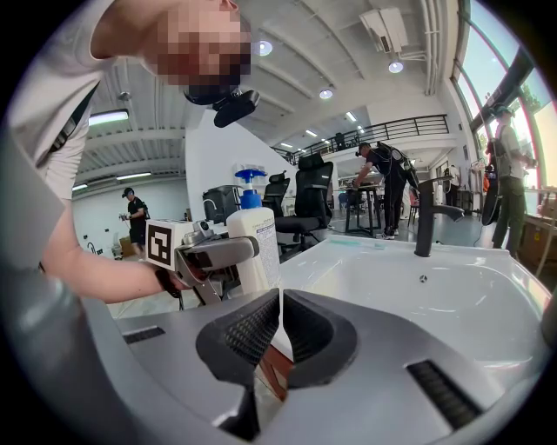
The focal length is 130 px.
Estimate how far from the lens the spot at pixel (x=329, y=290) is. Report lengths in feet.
0.8 feet from the camera.
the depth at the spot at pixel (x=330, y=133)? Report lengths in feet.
Looks like 19.6 feet.
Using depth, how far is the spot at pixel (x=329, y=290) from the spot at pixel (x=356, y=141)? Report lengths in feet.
Estimated: 22.1 feet.
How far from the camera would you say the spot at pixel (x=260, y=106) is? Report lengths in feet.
The spot at pixel (x=260, y=106) sits about 16.3 feet away.
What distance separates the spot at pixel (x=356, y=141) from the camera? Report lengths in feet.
That's 15.7 feet.
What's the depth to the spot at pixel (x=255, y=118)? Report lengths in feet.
18.6 feet.
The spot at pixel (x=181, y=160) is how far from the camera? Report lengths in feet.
It's 11.4 feet away.
